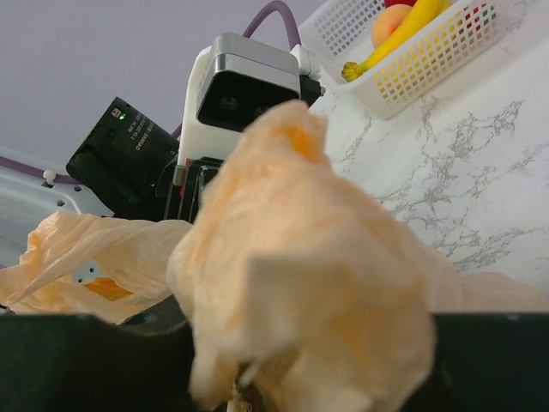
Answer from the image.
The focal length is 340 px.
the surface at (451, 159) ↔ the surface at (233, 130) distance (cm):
32.4
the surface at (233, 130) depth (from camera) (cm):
17.1
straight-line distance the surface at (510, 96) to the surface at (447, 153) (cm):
9.6
